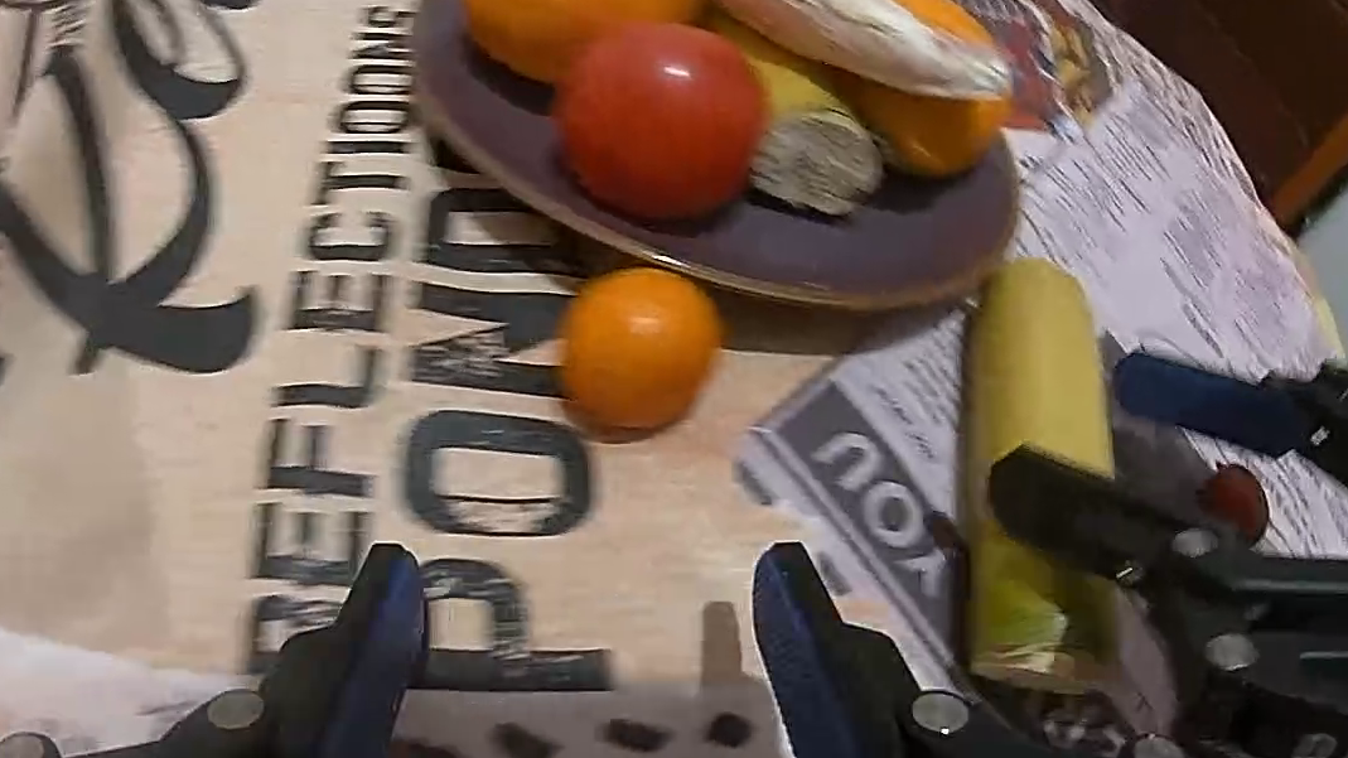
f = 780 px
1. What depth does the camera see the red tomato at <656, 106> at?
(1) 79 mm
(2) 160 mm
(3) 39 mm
2
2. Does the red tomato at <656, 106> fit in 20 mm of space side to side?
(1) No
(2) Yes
1
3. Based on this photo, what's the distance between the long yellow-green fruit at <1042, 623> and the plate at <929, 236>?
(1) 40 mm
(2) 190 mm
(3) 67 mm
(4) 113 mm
4
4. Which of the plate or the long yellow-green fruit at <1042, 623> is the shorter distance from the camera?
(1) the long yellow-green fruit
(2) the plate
1
